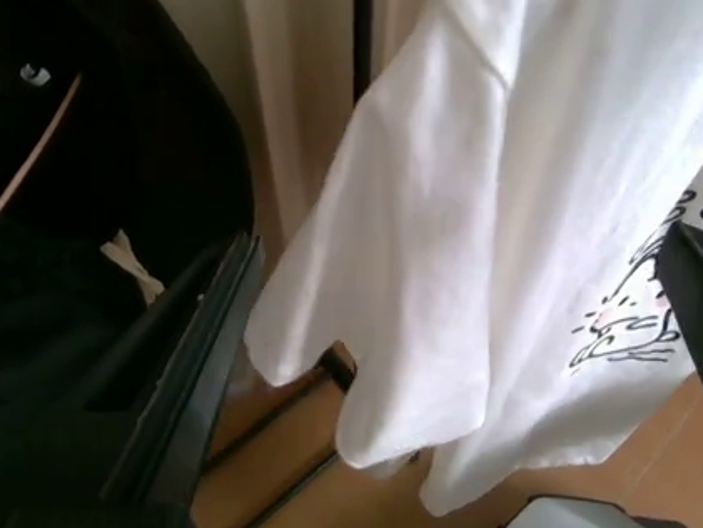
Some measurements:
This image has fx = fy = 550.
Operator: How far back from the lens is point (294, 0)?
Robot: The depth is 697 millimetres.
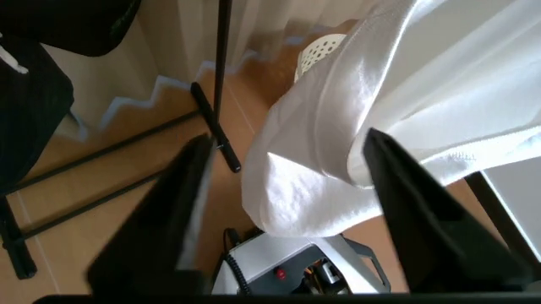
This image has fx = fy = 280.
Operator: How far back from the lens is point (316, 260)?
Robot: The depth is 845 millimetres.
